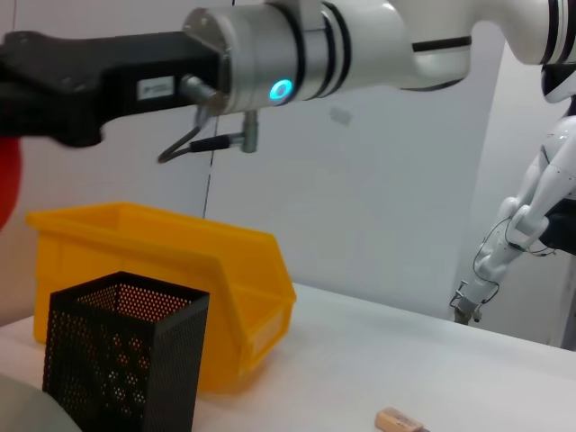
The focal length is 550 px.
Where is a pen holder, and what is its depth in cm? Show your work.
Location: (127, 361)
Opposite edges: (46, 346), (201, 360)
Apparent size = √((201 - 46)² + (360 - 346)²) = 156 px
Actual size ≈ 9.5 cm
Distance from the camera = focal length × actual size / apparent size = 550 × 9.5 / 156 = 33.5 cm
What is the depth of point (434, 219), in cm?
79.0
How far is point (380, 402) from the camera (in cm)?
49.3
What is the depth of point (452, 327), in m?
0.75
